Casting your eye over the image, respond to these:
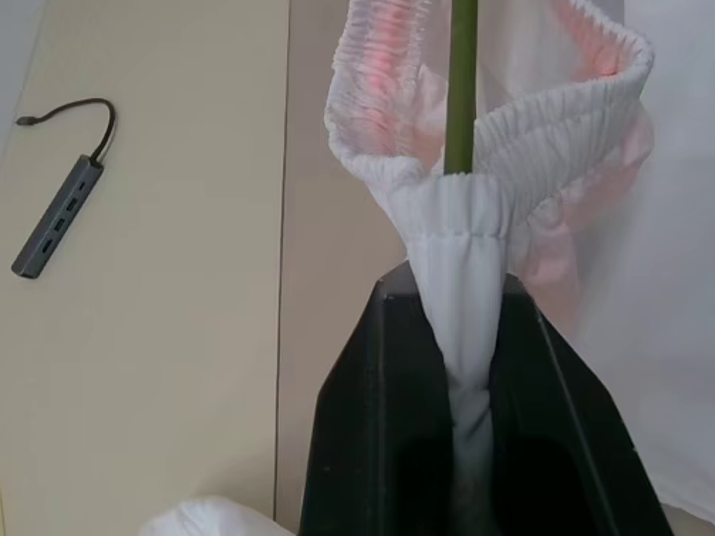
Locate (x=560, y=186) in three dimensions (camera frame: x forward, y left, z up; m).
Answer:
(0.094, -0.035, 0.014)

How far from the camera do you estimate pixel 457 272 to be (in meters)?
0.065

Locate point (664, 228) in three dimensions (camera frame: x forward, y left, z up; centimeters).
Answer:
(20.9, -11.8, 1.5)

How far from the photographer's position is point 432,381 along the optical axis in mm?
60

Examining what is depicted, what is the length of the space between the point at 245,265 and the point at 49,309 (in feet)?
0.694

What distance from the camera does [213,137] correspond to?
0.413m

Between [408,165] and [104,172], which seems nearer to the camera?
[408,165]

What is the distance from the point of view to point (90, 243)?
1.492ft

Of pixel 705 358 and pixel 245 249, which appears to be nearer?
pixel 705 358

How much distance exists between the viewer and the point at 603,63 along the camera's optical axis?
4.02 inches

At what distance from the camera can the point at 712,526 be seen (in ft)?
0.565

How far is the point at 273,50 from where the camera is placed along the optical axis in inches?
16.21

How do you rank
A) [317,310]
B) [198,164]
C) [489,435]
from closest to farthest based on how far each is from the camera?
1. [489,435]
2. [317,310]
3. [198,164]

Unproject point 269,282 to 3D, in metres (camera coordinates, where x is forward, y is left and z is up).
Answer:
(0.324, 0.050, -0.008)

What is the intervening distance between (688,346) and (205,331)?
254mm

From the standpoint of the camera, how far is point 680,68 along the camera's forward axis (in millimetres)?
227

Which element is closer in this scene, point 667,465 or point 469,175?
point 469,175

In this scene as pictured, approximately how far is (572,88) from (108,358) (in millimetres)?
371

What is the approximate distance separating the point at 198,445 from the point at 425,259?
281 millimetres

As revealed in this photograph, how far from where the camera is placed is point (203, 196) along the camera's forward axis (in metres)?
0.392

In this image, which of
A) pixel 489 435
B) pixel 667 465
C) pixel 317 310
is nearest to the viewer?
pixel 489 435

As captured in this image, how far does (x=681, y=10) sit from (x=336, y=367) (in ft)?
0.848

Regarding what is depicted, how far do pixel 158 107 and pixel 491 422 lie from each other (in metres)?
0.470
